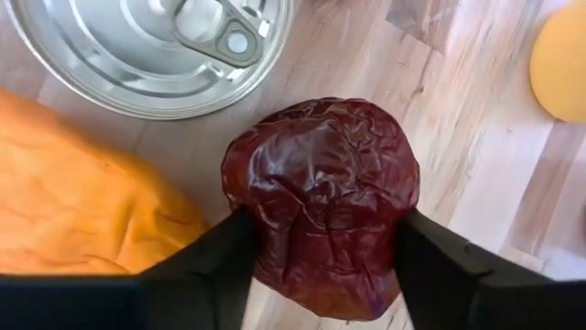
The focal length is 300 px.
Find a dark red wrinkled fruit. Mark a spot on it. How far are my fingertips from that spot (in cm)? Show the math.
Where the fingertips would meet: at (322, 217), depth: about 10.9 cm
Dark red wrinkled fruit: at (320, 202), depth: about 9.1 cm
Ahead = object depth - fingertip depth = 9.1 - 10.9 = -1.8 cm
Right of the fingertips: about -0.2 cm
Down from the fingertips: about -0.8 cm
Distance = sqrt(ahead^2 + right^2 + down^2) = sqrt((-1.8)^2 + (-0.2)^2 + (-0.8)^2) = 2.0 cm
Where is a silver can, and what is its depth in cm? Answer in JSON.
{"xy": [146, 46], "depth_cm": 10.5}
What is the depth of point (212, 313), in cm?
6.3
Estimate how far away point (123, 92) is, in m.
0.109
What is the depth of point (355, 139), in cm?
9.5
